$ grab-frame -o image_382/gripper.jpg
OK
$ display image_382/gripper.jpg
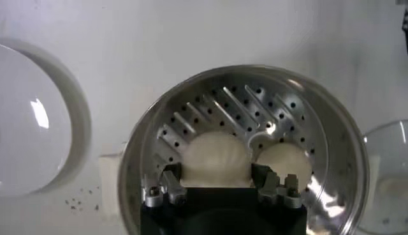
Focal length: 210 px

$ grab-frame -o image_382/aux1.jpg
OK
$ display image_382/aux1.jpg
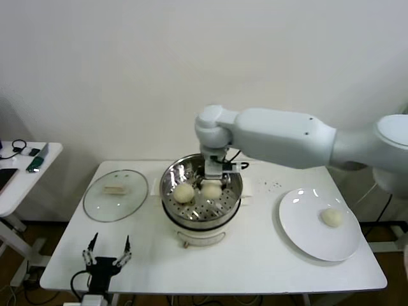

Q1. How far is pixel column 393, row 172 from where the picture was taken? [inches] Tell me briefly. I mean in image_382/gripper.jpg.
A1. Depth: 18.8 inches.

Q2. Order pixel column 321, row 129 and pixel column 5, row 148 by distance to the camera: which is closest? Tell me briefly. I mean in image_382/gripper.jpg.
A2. Pixel column 321, row 129, by the look of it.

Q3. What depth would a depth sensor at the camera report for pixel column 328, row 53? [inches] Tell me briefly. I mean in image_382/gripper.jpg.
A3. Pixel column 328, row 53 sits about 16.8 inches away.

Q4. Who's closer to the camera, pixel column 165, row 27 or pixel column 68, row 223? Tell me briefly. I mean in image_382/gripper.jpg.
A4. Looks like pixel column 165, row 27.

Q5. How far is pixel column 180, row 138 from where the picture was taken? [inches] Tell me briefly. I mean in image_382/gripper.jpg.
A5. Pixel column 180, row 138 sits about 12.1 inches away.

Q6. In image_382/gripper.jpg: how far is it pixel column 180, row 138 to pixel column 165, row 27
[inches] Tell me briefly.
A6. Around 9.2 inches.

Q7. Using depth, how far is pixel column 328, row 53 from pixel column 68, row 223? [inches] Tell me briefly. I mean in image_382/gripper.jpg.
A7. Close to 27.2 inches.

